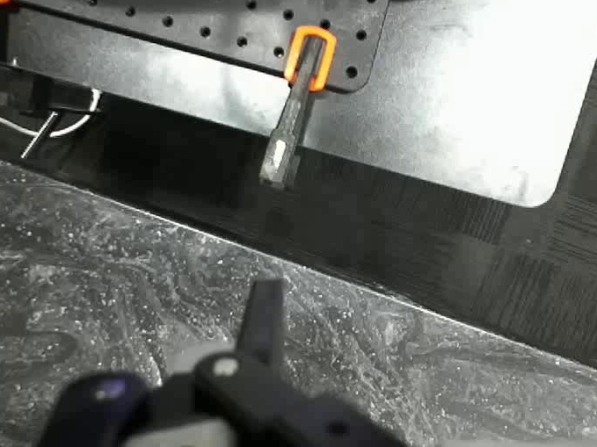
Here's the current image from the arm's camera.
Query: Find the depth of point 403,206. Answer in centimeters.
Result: 142 centimeters
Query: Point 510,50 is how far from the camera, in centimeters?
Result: 52 centimeters
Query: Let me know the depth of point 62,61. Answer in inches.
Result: 21 inches
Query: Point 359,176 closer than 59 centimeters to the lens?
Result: no
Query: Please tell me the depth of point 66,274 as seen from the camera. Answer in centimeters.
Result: 47 centimeters
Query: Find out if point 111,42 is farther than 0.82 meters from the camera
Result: no
